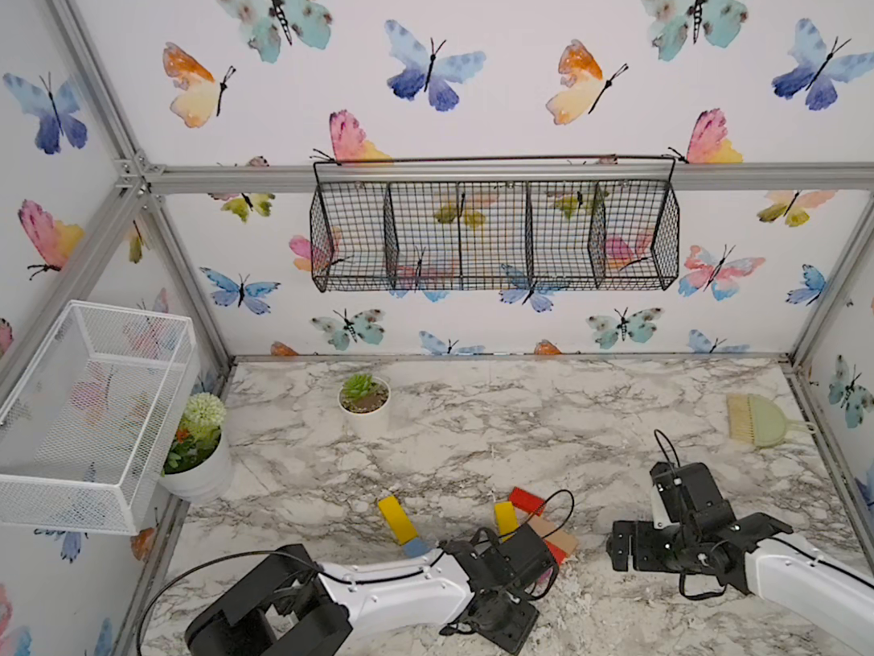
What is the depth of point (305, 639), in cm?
45.3
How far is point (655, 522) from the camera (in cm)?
80.7
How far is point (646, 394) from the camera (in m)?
1.180
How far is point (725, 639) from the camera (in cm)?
87.9
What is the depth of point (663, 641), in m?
0.878
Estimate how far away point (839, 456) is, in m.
1.140
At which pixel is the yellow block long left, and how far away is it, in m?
(405, 532), 0.983 m
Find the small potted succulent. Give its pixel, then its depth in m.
(364, 398), 1.058 m
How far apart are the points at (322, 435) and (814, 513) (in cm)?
86.5
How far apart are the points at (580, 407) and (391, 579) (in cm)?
68.4
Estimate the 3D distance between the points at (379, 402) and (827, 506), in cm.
78.4
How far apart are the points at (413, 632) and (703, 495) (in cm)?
46.1
